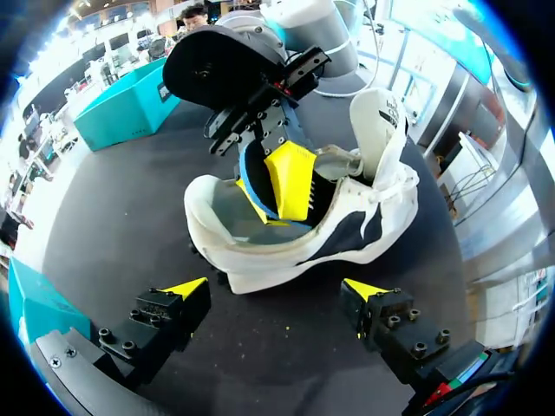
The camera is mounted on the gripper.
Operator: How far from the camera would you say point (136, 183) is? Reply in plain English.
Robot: Roughly 262 mm.
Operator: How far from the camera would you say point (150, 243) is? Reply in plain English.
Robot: Roughly 209 mm.
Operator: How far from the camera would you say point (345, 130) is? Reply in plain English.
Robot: Roughly 343 mm.
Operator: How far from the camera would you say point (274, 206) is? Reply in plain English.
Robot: Roughly 104 mm.
